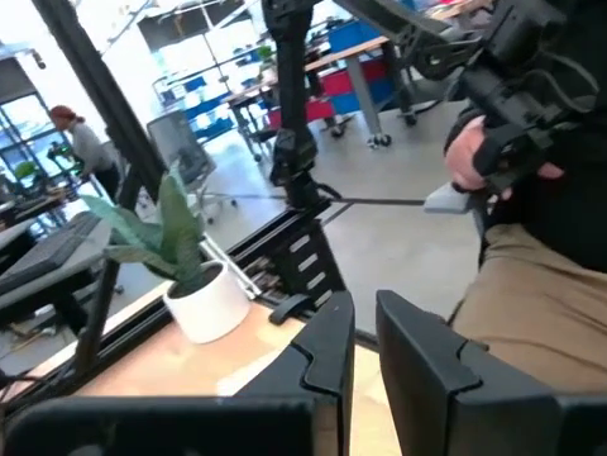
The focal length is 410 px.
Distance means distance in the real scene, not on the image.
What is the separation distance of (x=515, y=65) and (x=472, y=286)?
1.420ft

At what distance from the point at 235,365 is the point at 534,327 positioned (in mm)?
433

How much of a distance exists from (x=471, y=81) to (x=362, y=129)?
4745 millimetres

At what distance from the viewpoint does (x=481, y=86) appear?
0.408m

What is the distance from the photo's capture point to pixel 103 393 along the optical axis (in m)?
0.548

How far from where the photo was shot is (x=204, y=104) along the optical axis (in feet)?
16.809

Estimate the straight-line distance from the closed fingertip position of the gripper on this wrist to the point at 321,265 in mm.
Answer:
711

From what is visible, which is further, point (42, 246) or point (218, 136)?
point (218, 136)

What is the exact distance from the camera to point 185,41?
4997 mm

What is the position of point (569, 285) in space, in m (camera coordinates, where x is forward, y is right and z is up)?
(0.594, 0.401, -0.087)

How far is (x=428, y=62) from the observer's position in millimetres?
496

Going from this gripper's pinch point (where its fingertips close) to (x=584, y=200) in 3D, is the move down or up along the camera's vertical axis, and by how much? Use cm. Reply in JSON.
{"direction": "up", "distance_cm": 5.9}

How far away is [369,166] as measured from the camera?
3.718 metres

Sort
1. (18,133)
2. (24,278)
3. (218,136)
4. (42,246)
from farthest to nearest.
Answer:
(218,136)
(18,133)
(42,246)
(24,278)

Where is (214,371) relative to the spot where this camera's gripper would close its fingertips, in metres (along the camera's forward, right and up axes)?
(0.382, -0.121, -0.151)

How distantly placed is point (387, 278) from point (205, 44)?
4.247m

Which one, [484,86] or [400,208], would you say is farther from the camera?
[400,208]

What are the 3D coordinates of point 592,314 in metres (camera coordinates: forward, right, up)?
(0.562, 0.414, -0.124)

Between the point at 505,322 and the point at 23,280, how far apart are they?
3.291ft

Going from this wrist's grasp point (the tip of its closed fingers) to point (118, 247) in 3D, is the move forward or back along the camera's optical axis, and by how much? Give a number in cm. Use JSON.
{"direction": "forward", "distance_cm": 39.8}

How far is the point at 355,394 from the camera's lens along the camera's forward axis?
14.54 inches

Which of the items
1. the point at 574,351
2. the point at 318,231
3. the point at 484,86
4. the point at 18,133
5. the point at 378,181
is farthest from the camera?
the point at 18,133

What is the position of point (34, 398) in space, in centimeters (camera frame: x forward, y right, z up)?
(56.5, -36.4, -23.1)

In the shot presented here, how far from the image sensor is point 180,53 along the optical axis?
498.9 cm

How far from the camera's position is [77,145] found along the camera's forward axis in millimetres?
3720

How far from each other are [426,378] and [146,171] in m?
0.611

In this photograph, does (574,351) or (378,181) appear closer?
(574,351)
